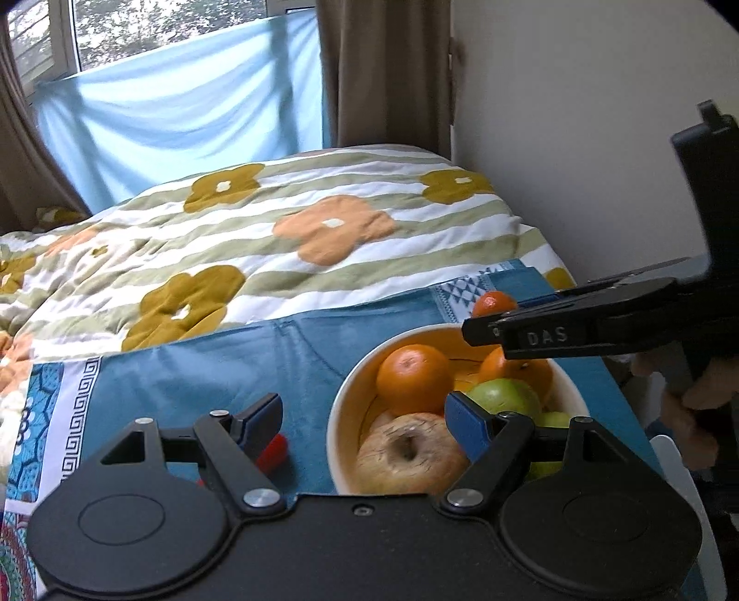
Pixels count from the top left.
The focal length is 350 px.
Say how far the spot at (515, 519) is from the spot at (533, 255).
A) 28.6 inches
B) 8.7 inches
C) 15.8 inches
A)
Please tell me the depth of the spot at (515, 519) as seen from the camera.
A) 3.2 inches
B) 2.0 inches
B)
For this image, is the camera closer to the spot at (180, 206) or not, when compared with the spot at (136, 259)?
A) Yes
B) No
B)
